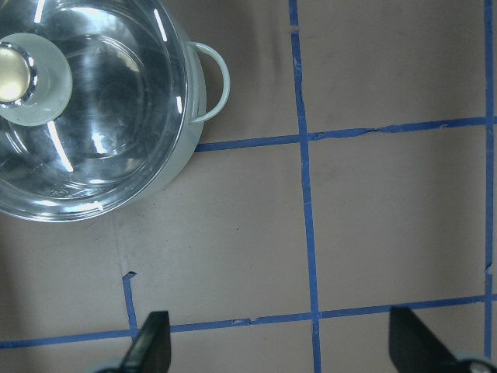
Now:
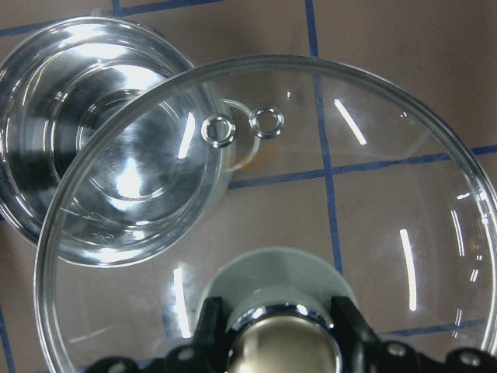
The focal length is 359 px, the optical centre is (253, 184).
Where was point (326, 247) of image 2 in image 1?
[298, 217]
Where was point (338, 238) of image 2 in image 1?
[311, 208]
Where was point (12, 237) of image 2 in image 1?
out of view
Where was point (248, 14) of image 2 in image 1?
out of view
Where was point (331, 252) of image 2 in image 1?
[303, 222]
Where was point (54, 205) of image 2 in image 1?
moved
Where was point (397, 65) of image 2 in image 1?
[379, 28]
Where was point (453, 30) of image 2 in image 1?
out of view
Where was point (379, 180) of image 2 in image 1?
[355, 148]
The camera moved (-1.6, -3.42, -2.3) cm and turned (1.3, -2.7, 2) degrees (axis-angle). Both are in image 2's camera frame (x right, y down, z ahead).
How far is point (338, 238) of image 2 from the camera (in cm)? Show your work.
Same point in image 1: (311, 208)
Lens distortion: small
Corrected for the turn = (311, 208) rotated by (-1.3, 2.7, -2) degrees = (330, 214)
Shift in y = 214 - 238 = -24 px
Pixels from centre = 214 - 184 = 30 px
Depth = (focal length * move down - pixels from centre * move ahead) / shift = (359 * (-3.42) - 30 * (-2.3)) / (-24) = (-1227.78 - (-69)) / (-24) = -1158.78 / (-24) = 48.3 cm
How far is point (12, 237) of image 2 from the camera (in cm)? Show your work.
Same point in image 1: out of view, so can't triangulate
Depth by eye: about 48.9 cm
